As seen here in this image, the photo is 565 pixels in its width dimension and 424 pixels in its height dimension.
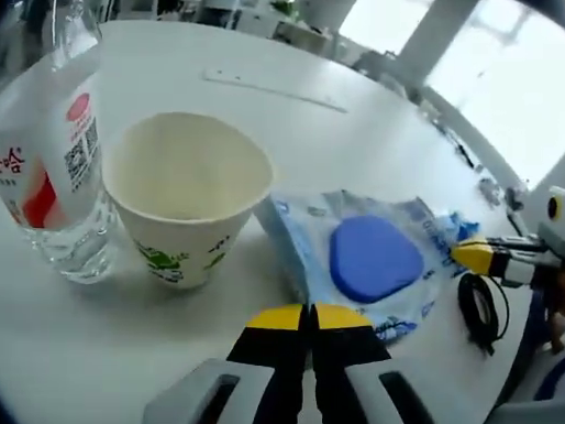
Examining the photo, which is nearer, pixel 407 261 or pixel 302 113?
pixel 407 261

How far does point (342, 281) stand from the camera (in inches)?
5.77

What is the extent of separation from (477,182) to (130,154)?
100.6 cm

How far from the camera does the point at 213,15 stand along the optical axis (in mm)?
1728

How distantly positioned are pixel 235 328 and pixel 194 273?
1.77 inches

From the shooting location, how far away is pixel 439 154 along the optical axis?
1.923 ft

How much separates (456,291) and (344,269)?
19.4 cm

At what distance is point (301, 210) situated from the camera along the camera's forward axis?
168mm

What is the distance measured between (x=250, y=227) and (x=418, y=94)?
279.0 cm

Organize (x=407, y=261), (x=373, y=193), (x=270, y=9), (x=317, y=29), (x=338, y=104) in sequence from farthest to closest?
(x=317, y=29), (x=270, y=9), (x=338, y=104), (x=373, y=193), (x=407, y=261)

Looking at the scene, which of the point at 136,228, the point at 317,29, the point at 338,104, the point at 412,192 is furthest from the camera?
the point at 317,29

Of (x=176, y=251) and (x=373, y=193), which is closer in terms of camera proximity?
(x=176, y=251)

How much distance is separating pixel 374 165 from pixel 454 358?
0.923 ft

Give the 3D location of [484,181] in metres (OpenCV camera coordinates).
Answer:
(0.756, -0.112, 0.630)

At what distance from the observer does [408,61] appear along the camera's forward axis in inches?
84.03

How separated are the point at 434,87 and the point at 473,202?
232.7 centimetres

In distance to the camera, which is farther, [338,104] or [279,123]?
[338,104]

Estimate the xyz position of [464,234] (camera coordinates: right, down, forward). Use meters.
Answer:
(0.268, 0.035, 0.269)

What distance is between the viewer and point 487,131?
59.04 inches

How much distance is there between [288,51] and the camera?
0.677 m

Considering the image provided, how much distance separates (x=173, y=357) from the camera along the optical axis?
0.100 meters

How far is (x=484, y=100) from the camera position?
145.7 cm

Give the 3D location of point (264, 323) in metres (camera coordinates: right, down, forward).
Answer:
(-0.008, 0.048, 0.092)
